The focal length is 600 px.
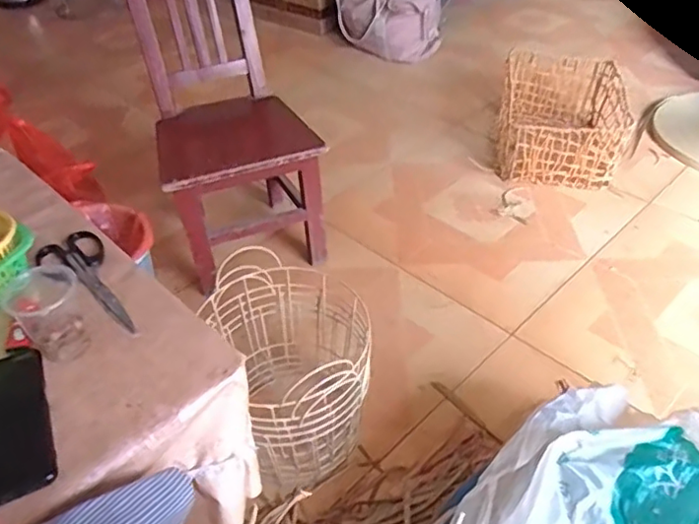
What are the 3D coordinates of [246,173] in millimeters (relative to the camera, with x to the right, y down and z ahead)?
(-190, -163, 1107)

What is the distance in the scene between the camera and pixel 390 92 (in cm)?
211.6

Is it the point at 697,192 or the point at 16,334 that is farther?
the point at 697,192

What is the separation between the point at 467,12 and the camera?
89.78 inches

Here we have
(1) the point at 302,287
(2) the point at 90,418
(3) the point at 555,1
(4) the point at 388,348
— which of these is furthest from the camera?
(3) the point at 555,1

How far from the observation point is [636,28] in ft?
7.021

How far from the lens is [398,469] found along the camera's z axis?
0.969 metres

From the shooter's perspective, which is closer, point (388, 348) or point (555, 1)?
point (388, 348)

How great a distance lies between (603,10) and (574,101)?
2.474ft

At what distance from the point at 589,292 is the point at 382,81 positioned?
3.890ft

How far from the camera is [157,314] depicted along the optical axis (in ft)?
2.107

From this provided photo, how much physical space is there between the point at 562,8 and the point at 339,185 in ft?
4.562

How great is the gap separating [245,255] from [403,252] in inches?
21.38

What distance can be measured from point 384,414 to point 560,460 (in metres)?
0.387

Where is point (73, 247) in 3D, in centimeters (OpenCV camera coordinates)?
(-33.8, -1.7, 73.4)

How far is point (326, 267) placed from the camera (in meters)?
1.305

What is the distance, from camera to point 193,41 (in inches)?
47.87

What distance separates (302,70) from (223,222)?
83.6 cm

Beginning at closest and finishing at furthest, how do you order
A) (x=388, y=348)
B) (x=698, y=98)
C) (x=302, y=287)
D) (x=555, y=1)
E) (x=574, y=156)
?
(x=302, y=287) < (x=388, y=348) < (x=574, y=156) < (x=698, y=98) < (x=555, y=1)

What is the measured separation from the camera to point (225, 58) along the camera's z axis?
1.260m

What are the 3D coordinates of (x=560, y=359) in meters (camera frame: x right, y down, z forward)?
(0.394, 0.182, 1.119)

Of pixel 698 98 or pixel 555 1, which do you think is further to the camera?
pixel 555 1

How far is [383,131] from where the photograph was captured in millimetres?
1709
